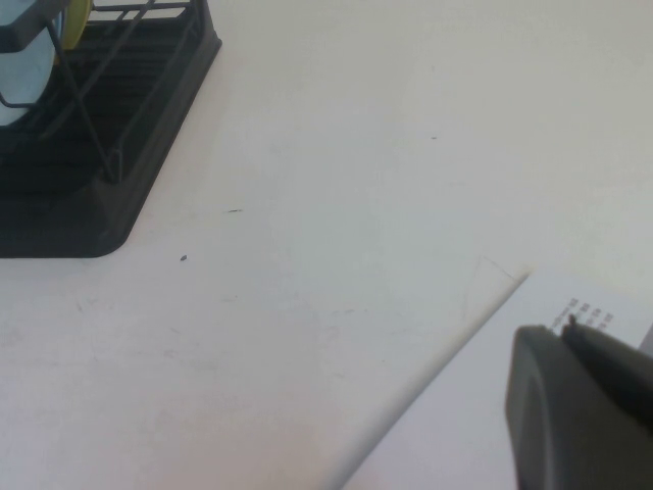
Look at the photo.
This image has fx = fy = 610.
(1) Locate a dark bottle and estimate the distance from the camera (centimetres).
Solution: not in this picture
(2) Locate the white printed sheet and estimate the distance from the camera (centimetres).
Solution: (458, 408), 25 centimeters
